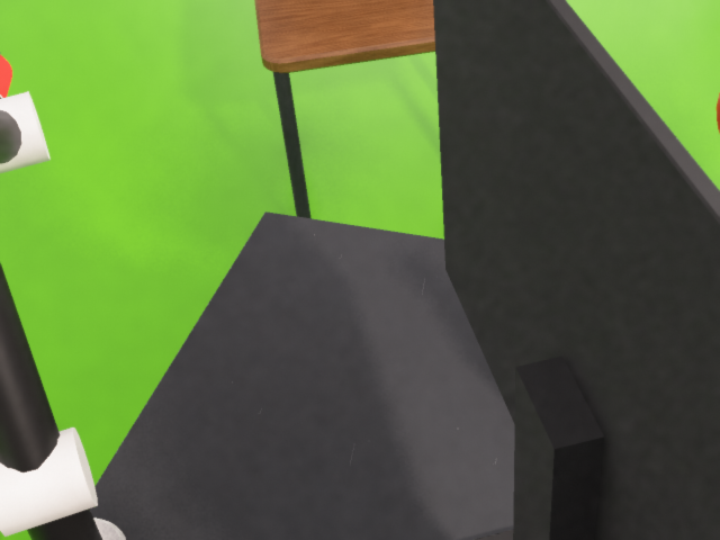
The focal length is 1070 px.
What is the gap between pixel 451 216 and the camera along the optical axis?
2.463ft

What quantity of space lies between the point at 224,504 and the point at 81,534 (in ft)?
0.443

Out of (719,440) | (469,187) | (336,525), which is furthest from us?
(336,525)

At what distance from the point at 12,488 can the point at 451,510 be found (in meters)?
0.324

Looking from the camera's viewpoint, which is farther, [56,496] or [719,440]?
[56,496]

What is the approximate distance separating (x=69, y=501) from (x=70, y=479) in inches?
0.60

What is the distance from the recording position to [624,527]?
513 millimetres

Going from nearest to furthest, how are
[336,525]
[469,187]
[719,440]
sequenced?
[719,440] < [469,187] < [336,525]

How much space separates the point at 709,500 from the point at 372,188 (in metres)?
1.924

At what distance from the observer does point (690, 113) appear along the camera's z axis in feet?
7.902

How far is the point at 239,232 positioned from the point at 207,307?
123.4 centimetres

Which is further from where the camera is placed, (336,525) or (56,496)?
(336,525)

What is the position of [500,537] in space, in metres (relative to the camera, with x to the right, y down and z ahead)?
(0.103, 0.196, 0.786)

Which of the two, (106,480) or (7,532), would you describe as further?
(106,480)

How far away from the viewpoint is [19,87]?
274.8 centimetres

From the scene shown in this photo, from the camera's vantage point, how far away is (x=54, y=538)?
0.725 meters

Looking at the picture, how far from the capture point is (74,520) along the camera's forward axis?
72.7cm

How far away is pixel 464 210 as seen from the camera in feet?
2.323

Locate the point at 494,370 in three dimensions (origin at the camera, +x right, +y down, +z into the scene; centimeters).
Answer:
(9.0, 6.8, 72.3)

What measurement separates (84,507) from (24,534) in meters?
1.102

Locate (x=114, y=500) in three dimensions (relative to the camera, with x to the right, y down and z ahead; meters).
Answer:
(-0.196, 0.183, 0.856)

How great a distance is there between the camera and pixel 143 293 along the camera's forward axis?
2.122 metres

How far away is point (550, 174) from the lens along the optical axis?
50.8cm
